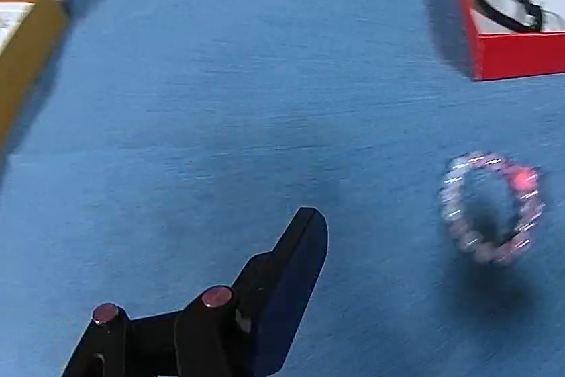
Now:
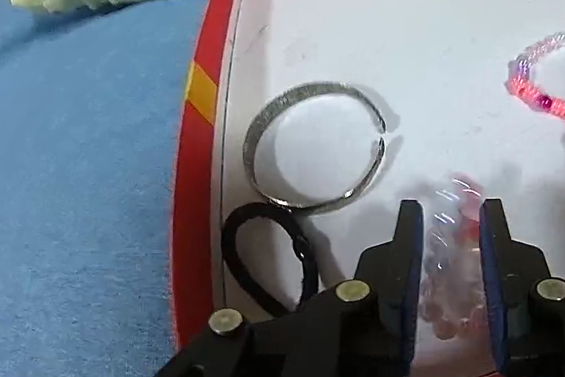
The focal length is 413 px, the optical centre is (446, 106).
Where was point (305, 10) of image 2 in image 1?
out of view
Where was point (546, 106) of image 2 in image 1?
out of view
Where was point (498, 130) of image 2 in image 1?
out of view
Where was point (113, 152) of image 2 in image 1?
out of view
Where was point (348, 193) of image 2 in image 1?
out of view
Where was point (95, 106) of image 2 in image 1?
out of view
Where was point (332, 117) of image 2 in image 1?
out of view
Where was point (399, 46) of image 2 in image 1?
out of view
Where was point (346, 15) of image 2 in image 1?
out of view
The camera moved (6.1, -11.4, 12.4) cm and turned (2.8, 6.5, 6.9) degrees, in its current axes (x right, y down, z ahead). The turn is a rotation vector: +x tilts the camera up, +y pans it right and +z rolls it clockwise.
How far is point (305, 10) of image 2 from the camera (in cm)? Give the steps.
Match in image 1: out of view, so can't triangulate
Depth ≈ 23.0 cm
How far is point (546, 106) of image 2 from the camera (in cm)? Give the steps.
Match in image 1: out of view, so can't triangulate
Depth ≈ 18.0 cm
